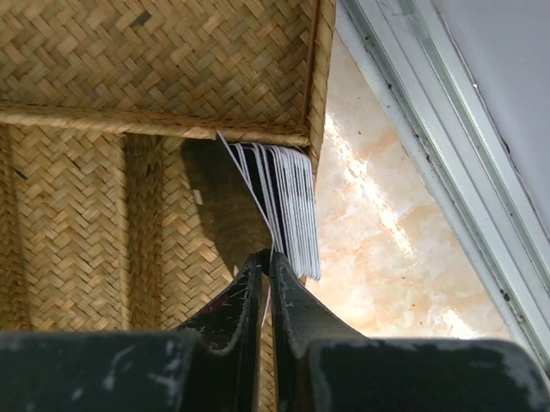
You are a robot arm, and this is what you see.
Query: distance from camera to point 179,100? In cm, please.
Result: 20.4 cm
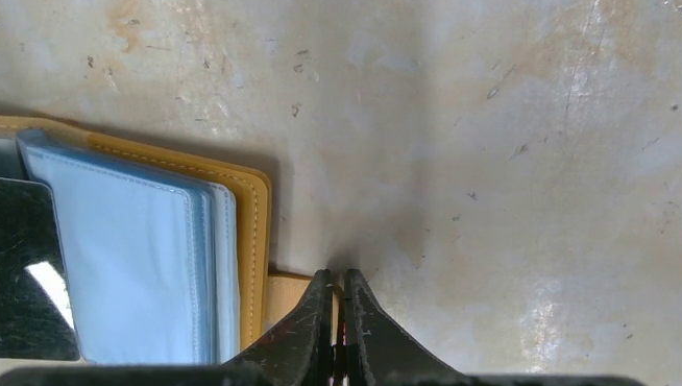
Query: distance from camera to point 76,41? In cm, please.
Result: 12.9 cm
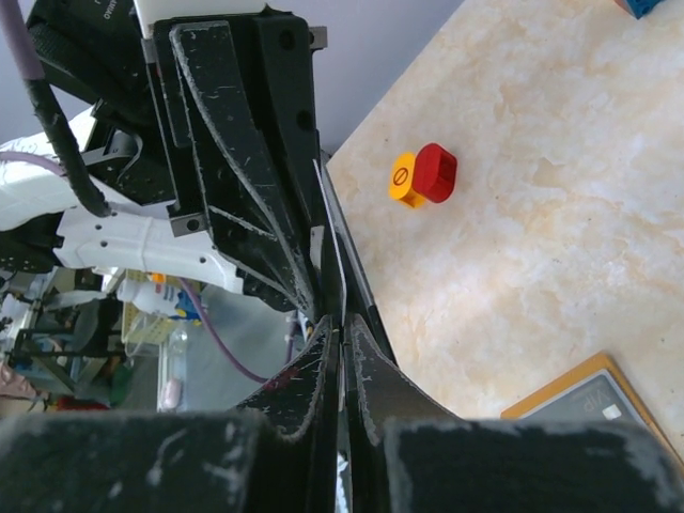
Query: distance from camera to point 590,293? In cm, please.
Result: 37.3 cm
